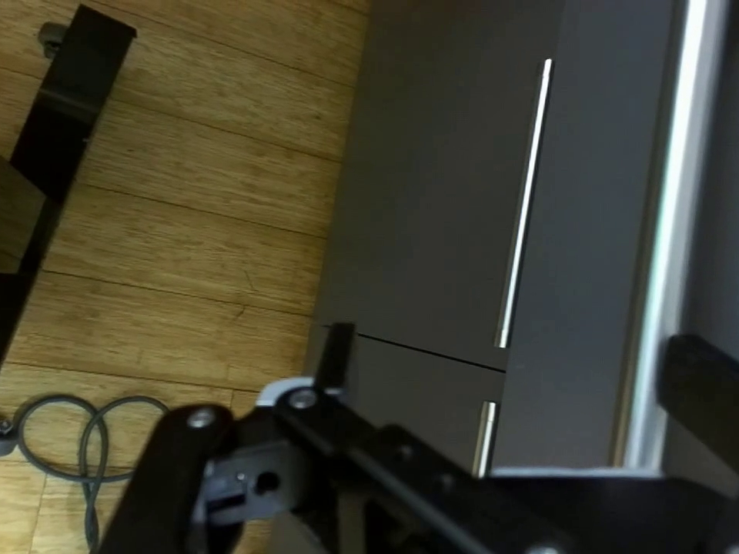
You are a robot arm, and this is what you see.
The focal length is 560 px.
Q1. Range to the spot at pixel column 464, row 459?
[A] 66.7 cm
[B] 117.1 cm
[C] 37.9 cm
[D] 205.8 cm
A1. [C] 37.9 cm

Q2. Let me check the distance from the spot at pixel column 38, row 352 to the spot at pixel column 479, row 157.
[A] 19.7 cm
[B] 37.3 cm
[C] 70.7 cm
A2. [C] 70.7 cm

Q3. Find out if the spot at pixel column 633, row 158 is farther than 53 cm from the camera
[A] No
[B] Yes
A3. [A] No

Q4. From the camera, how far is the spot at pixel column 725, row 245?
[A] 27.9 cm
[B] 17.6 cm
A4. [B] 17.6 cm

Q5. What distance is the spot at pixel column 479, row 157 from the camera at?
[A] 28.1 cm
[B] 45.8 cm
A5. [B] 45.8 cm

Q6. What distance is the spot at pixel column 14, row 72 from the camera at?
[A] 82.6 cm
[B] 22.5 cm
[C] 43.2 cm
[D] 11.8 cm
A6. [A] 82.6 cm

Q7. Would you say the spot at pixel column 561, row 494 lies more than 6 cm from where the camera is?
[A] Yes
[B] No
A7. [A] Yes

